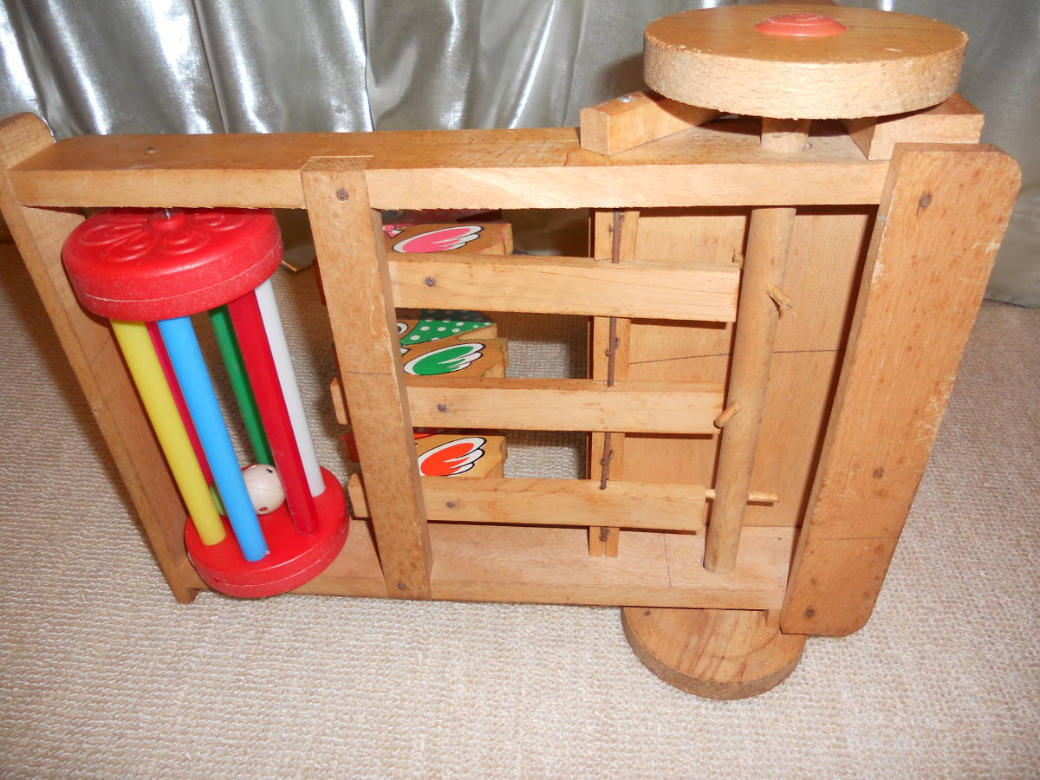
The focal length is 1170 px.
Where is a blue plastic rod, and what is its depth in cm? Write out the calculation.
Location: (213, 433)
Edge pixels: (172, 319), (256, 558)
Span in the image = sqrt((256 - 172)^2 + (558 - 319)^2) = 253 px
Real span ≈ 9.0 cm
Distance = focal length * real span / span in the image = 1170 * 9.0 / 253 = 41.6 cm
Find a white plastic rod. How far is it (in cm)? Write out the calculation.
Location: (289, 385)
Edge pixels: (262, 285), (318, 495)
Span in the image = sqrt((318 - 262)^2 + (495 - 285)^2) = 217 px
Real span ≈ 8.0 cm
Distance = focal length * real span / span in the image = 1170 * 8.0 / 217 = 43.1 cm
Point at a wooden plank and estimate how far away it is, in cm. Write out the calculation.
Location: (454, 171)
Edge pixels: (17, 171), (885, 171)
Span in the image = 885 - 17 = 868 px
Real span ≈ 27.0 cm
Distance = focal length * real span / span in the image = 1170 * 27.0 / 868 = 36.4 cm
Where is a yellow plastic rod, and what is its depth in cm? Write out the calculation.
Location: (170, 427)
Edge pixels: (126, 321), (215, 542)
Span in the image = sqrt((215 - 126)^2 + (542 - 321)^2) = 238 px
Real span ≈ 8.5 cm
Distance = focal length * real span / span in the image = 1170 * 8.5 / 238 = 41.8 cm
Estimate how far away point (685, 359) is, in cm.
42.9
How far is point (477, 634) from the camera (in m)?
0.471
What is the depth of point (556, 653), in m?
0.462
